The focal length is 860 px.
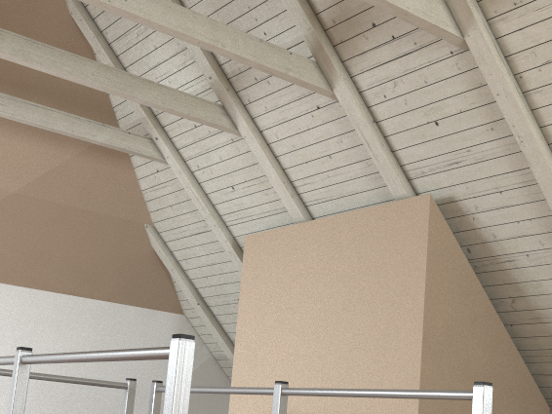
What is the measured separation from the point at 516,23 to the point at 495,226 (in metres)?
0.77

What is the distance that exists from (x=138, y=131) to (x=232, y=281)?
0.88m

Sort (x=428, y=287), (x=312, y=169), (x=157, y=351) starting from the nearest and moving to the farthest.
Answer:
(x=157, y=351), (x=428, y=287), (x=312, y=169)

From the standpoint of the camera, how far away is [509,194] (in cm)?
288

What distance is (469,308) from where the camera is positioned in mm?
3055

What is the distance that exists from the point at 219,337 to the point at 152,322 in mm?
397

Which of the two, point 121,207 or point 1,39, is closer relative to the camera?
point 1,39

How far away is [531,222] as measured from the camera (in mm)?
2891

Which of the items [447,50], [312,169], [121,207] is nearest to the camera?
[447,50]

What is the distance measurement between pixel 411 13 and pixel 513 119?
1.56ft

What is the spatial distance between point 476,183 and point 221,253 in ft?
5.42

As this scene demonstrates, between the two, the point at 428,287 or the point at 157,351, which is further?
the point at 428,287

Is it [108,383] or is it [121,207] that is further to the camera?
[121,207]

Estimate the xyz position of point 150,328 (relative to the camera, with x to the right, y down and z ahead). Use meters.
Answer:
(-0.70, 0.68, 4.76)

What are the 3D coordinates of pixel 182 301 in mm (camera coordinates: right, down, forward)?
(-526, 535, 4817)

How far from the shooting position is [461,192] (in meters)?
3.02

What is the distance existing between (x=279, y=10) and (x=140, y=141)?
1.15m

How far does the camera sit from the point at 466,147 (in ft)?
9.50

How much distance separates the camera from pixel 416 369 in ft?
9.43

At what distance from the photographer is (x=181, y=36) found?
2765mm

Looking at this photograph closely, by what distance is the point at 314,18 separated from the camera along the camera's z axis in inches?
118

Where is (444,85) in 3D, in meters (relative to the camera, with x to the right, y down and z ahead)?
(0.54, -0.39, 2.81)

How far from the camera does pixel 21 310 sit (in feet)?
14.2
